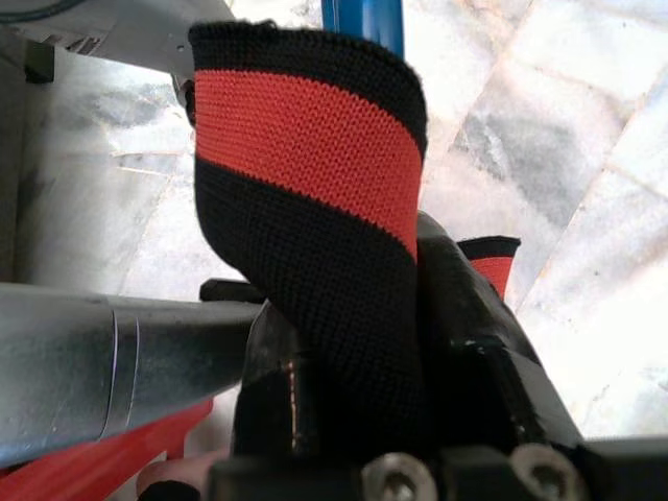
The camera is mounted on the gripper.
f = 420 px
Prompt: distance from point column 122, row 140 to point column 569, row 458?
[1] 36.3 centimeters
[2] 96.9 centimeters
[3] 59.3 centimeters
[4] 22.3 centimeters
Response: [2] 96.9 centimeters

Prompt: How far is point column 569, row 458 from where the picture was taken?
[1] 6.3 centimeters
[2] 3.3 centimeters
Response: [1] 6.3 centimeters

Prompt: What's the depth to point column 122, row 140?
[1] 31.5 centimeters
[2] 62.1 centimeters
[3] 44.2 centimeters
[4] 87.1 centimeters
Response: [4] 87.1 centimeters

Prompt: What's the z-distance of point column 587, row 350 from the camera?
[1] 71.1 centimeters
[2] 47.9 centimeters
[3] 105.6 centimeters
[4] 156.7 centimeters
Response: [1] 71.1 centimeters

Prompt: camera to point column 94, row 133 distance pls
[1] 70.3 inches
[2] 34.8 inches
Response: [2] 34.8 inches

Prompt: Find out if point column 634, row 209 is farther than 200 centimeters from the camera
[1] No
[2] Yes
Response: [1] No

